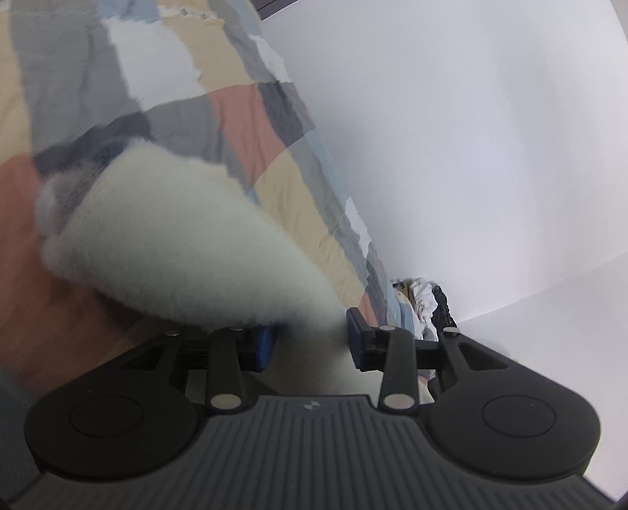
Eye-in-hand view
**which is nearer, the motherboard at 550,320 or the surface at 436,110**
no motherboard in view

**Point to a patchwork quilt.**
243,117

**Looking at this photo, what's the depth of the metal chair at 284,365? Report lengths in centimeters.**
not found

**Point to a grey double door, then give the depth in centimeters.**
not in frame

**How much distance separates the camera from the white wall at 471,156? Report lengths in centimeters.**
123.6 centimeters

